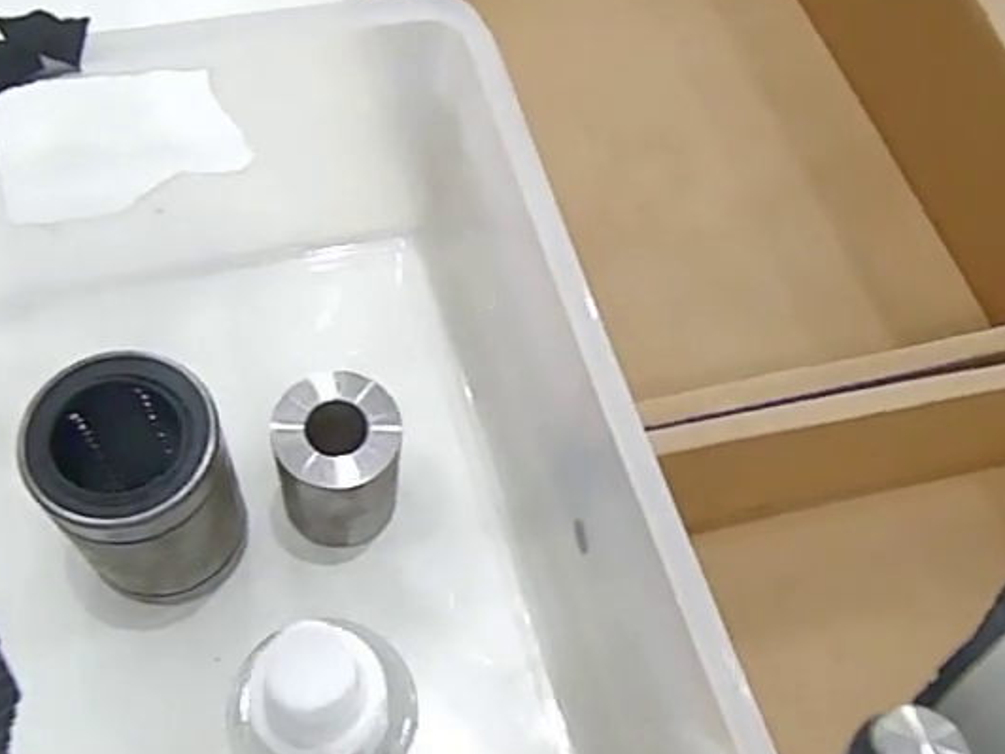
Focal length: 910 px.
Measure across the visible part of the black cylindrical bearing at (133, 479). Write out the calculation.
True size ≈ 4.6 cm
Opposite edges: (42, 507), (225, 453)
Size in pixels = √((225 - 42)² + (507 - 453)²) = 191 px
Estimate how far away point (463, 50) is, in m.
0.267
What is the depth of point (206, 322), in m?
0.331
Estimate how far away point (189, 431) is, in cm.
23.8
